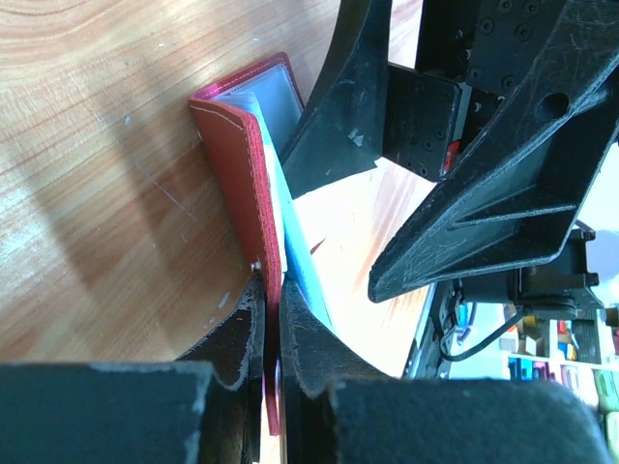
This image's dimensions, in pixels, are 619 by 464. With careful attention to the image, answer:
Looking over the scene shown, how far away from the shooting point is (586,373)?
3.967 meters

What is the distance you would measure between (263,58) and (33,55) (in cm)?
11.8

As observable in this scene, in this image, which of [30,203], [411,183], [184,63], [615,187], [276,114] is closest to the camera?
[30,203]

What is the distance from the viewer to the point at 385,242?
1.145 ft

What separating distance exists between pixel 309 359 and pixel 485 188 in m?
0.093

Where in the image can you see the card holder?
(240,164)

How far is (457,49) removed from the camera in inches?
7.51

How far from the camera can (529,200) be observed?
0.156 m

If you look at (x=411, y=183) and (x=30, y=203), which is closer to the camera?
(x=30, y=203)

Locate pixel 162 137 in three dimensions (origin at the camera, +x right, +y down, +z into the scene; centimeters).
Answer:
(-5.5, -3.5, 15.3)

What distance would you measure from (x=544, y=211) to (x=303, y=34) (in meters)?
0.167

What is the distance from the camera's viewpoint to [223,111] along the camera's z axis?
137 mm

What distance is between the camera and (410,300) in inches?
15.79

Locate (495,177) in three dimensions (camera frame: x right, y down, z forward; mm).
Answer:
(58, -17, 136)

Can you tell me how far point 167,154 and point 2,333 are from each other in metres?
0.081

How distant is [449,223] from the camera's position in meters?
0.143

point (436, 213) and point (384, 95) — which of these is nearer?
point (436, 213)

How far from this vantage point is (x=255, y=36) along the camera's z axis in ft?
0.674
